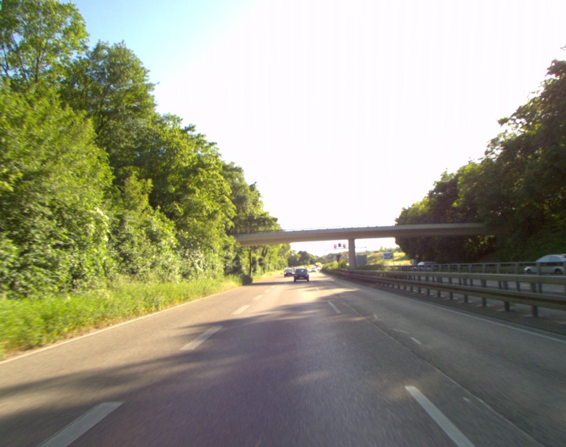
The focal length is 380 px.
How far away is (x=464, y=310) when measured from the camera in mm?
12329

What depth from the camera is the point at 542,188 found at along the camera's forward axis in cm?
3100

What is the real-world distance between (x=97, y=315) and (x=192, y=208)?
20.2 meters

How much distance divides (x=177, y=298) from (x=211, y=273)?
45.2 feet

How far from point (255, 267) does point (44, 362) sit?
61.9 m

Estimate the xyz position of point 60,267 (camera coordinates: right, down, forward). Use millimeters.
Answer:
(-7574, 1543, 13069)

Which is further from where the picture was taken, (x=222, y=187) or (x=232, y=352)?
(x=222, y=187)

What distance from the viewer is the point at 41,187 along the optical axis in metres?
13.0

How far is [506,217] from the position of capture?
3960 centimetres

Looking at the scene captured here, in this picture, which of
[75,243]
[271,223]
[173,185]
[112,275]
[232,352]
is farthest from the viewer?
[271,223]

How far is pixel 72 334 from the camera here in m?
9.18

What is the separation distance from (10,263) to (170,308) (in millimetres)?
6429

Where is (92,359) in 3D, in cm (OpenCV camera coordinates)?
(-378, 272, 735)

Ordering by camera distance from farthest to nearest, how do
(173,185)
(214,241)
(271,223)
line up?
(271,223) > (214,241) > (173,185)

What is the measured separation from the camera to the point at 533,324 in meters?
8.89

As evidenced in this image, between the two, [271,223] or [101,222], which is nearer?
[101,222]

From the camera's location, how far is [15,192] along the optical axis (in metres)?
13.4

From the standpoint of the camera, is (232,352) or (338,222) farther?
(338,222)

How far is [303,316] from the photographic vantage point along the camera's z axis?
1256cm

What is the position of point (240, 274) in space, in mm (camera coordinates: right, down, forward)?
(-4546, 5668, 40396)

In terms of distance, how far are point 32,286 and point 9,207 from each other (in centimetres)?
273

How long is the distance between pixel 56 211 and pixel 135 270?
4746 mm

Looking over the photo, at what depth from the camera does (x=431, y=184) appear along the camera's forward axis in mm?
63782
